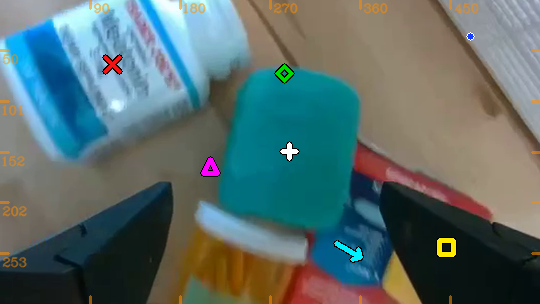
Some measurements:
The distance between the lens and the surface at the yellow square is 3in.
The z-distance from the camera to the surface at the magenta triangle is 6in.
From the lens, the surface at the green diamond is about 5in away.
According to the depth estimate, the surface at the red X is 5in from the camera.
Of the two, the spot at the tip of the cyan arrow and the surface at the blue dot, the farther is the surface at the blue dot.
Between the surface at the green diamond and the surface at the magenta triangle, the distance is 2in.
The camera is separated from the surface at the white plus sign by 5in.
